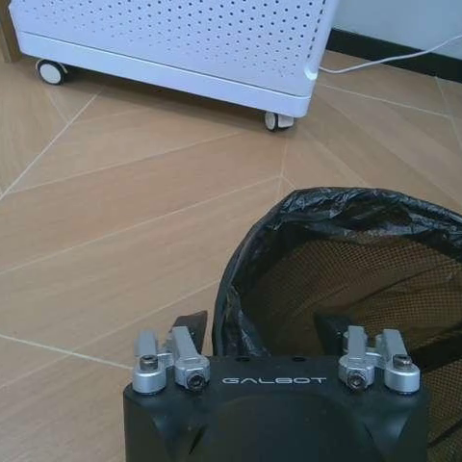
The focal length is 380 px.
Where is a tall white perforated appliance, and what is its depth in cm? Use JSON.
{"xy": [184, 38], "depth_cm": 65.2}
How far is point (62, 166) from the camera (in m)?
0.619
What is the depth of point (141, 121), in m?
0.735
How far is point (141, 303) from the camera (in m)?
0.481
